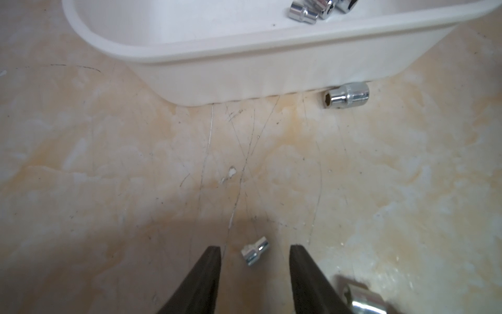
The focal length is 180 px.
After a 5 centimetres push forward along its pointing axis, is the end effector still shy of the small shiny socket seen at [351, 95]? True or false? True.
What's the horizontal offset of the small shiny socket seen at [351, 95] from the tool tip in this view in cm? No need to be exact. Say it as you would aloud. Right: seven centimetres.
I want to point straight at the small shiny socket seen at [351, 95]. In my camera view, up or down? Up.
